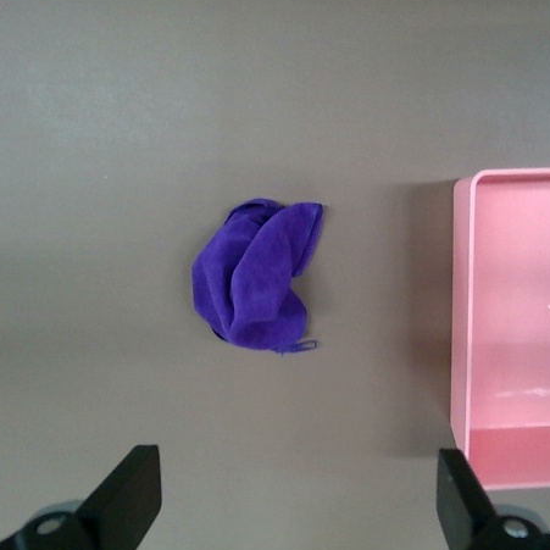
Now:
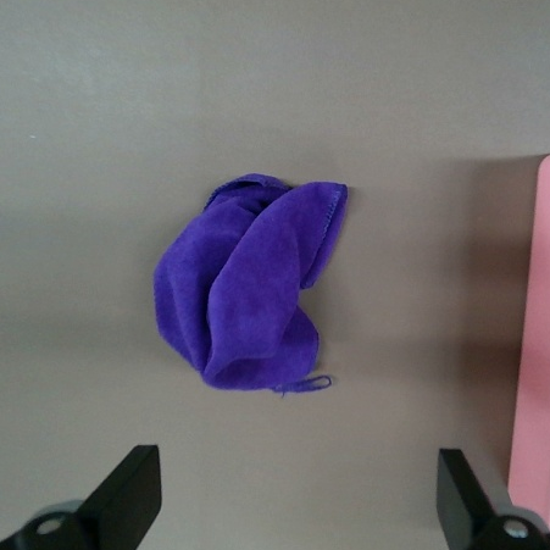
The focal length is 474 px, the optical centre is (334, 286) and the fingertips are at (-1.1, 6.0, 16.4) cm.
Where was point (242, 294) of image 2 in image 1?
[253, 277]
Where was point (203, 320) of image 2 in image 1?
[227, 296]
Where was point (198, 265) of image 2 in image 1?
[223, 259]
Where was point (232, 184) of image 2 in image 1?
[244, 206]
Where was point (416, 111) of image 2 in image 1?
[368, 151]
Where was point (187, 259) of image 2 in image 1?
[216, 255]
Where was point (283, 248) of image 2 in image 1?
[280, 247]
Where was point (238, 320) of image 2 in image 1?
[251, 294]
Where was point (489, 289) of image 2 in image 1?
[425, 277]
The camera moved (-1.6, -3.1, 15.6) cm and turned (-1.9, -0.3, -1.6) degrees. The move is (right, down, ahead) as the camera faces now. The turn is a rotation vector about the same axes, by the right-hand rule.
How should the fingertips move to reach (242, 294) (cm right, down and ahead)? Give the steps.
In image 1: (253, 277)
Lens distortion: small
Without the rotation = (253, 277) rotated by (1.9, 0.3, 1.6) degrees = (256, 259)
Shift in y = 259 - 294 = -35 px
Pixels from centre = 259 - 286 = -27 px
Depth = (focal length * move down - pixels from centre * move ahead) / shift = (474 * (-3.1) - (-27) * 15.6) / (-35) = (-1469.4 - (-421.2)) / (-35) = -1048.2 / (-35) = 29.9 cm
Right of the camera = (x - centre x) * depth / focal length = (242 - 334) * 29.9 / 474 = -5.8 cm
Down from the camera = (y - centre y) * depth / focal length = (294 - 286) * 29.9 / 474 = 0.5 cm
From the fingertips = (right, down, depth) - fingertips = (-5.8, 0.5, 29.9) - (-1.1, 6.0, 16.4) = (-4.7, -5.5, 13.5) cm
Would the fingertips close on that exact spot? no
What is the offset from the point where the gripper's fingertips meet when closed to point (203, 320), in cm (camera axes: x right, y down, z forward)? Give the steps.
In image 1: (227, 296)
Lens distortion: small
Without the rotation = (227, 296) rotated by (1.9, 0.3, 1.6) degrees = (230, 277)
Shift in y = 277 - 320 = -43 px
Pixels from centre = 277 - 286 = -9 px
Depth = (focal length * move down - pixels from centre * move ahead) / shift = (474 * (-3.1) - (-9) * 15.6) / (-43) = (-1469.4 - (-140.4)) / (-43) = -1329 / (-43) = 30.9 cm
Right of the camera = (x - centre x) * depth / focal length = (203 - 334) * 30.9 / 474 = -8.5 cm
Down from the camera = (y - centre y) * depth / focal length = (320 - 286) * 30.9 / 474 = 2.2 cm
From the fingertips = (right, down, depth) - fingertips = (-8.5, 2.2, 30.9) - (-1.1, 6.0, 16.4) = (-7.4, -3.8, 14.5) cm
Would the fingertips close on that exact spot? no
